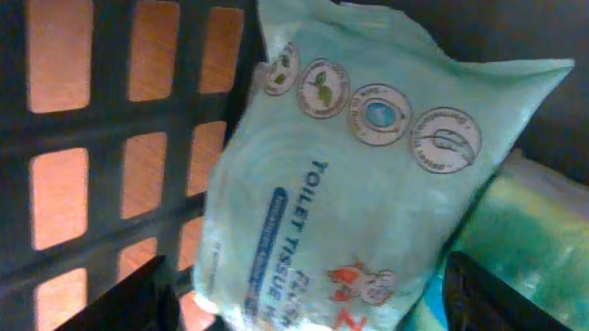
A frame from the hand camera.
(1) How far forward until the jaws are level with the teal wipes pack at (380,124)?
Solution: 1.4 centimeters.
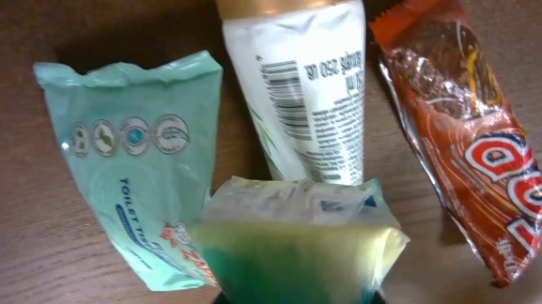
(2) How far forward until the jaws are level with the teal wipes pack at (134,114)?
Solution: 4.0 centimeters.
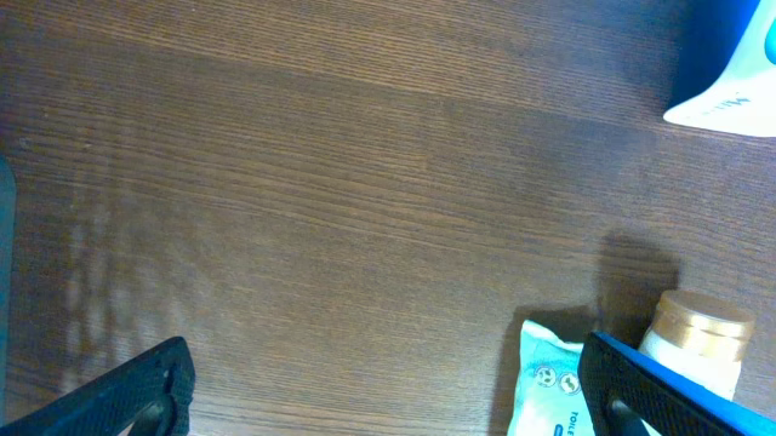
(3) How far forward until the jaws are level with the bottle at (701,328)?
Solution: 11.6 centimeters.
